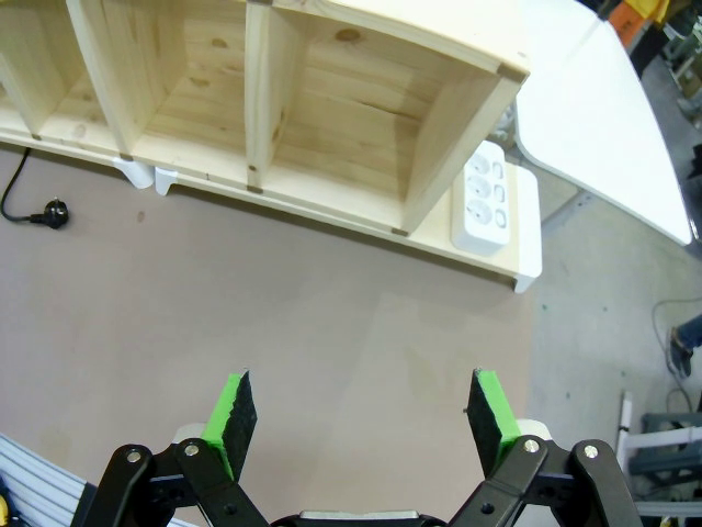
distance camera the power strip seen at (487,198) 51.1 centimeters.
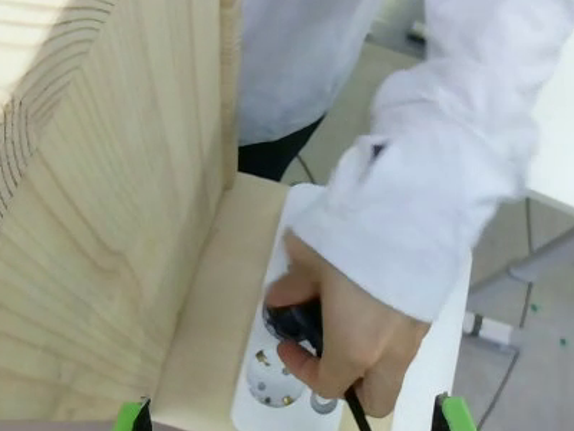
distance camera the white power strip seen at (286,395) 30.1 centimeters.
